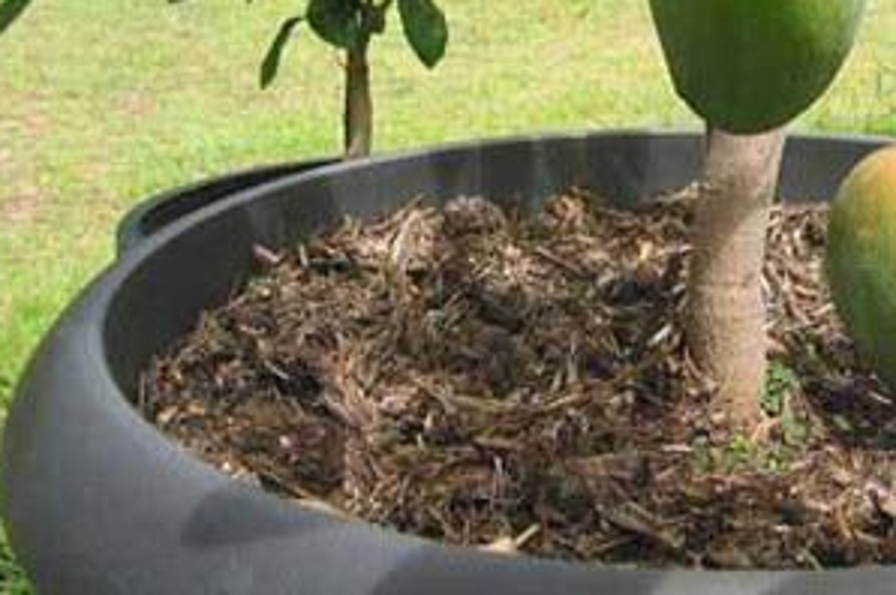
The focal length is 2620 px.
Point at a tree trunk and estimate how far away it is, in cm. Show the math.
Pixel: (732, 268)
Opposite edges: (726, 419), (738, 136)
Size in the image = √((738 − 726)² + (419 − 136)²) = 283 px
Real size ≈ 15.1 cm
Distance from the camera = focal length × real size / size in the image = 2620 × 15.1 / 283 = 139.8 cm
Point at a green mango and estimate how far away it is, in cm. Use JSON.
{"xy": [762, 1], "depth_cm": 104.2}
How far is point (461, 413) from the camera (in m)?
1.39
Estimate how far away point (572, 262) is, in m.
1.57
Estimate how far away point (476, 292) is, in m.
1.53
